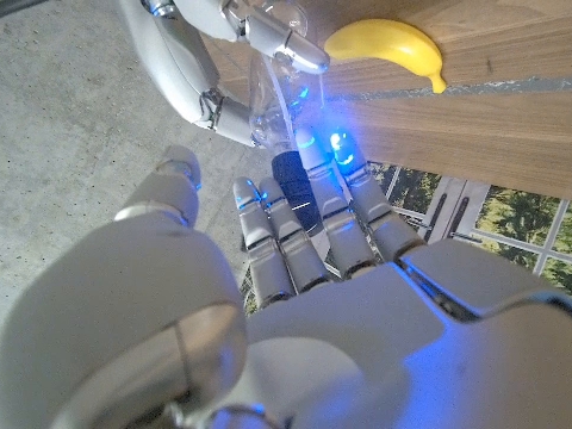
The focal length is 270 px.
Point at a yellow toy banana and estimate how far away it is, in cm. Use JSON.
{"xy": [387, 48], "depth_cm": 30.1}
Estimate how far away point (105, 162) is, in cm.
69.9
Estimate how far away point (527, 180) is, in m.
0.446
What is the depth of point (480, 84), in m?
0.318
